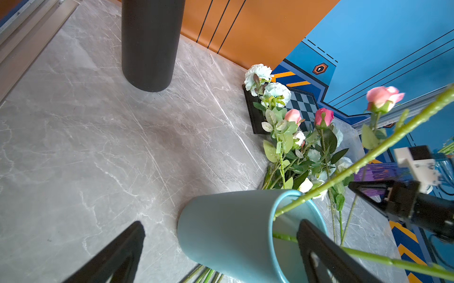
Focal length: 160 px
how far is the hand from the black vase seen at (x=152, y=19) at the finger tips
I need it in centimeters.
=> Around 26.4 cm
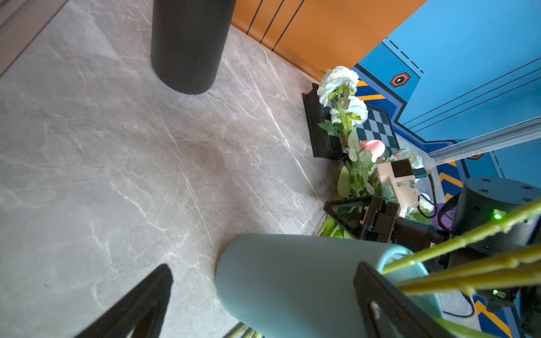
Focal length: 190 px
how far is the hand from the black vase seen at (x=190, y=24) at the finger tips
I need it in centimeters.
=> Around 25.3 cm
